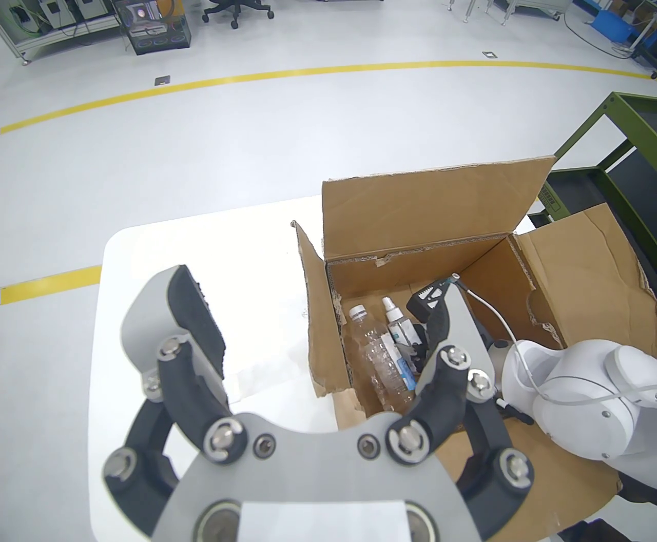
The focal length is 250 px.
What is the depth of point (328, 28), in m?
2.198
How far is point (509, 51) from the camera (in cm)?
224.2
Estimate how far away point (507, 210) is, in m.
0.335
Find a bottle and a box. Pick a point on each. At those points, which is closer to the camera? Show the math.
Bottle: at (400, 326), depth ≈ 40.2 cm
Box: at (564, 283), depth ≈ 32.8 cm
Depths: 32.8 < 40.2
Closer to the camera: box
